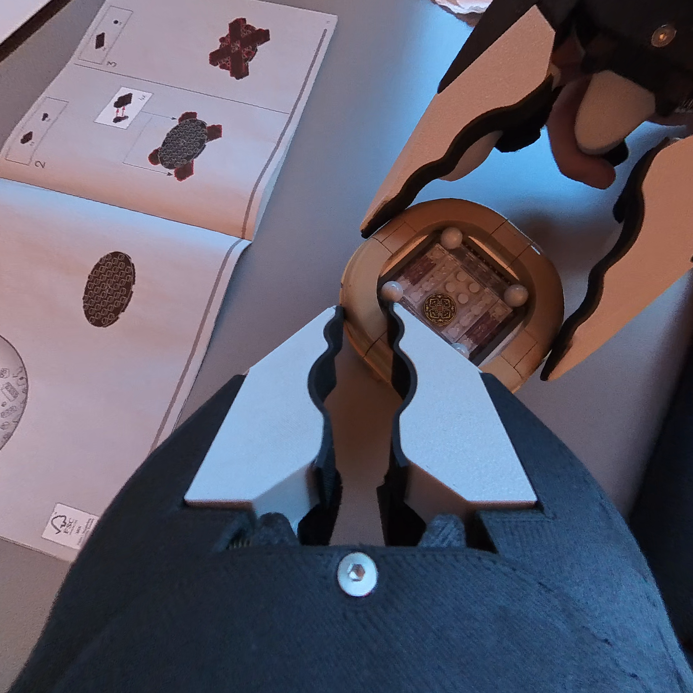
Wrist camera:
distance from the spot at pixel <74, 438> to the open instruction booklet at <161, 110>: 21.8 cm.
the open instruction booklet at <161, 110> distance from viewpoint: 23.9 cm.
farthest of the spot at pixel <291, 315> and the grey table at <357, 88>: The grey table at <357, 88>.
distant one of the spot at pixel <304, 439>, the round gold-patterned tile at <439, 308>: The round gold-patterned tile at <439, 308>.
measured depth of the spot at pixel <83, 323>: 20.7 cm.
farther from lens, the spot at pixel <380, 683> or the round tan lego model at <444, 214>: The round tan lego model at <444, 214>.
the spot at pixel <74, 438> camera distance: 19.5 cm.
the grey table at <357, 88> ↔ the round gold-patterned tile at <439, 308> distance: 19.2 cm.
